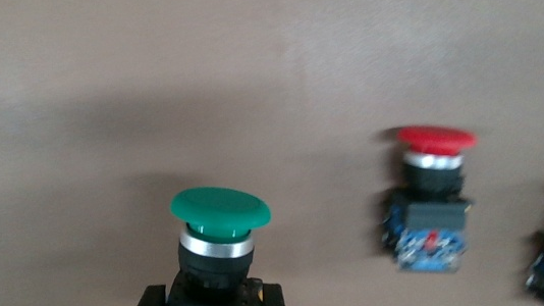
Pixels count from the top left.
Operator: From the camera's viewpoint, should the red-capped button at (x=434, y=140) be moved left or right to close the sideways gap to the green button at (x=221, y=213)?
Robot: Left
Operator: Nudging the red-capped button at (x=434, y=140) so it sits further from the image's vertical centre line means moving it which way, left or right?
Robot: Right
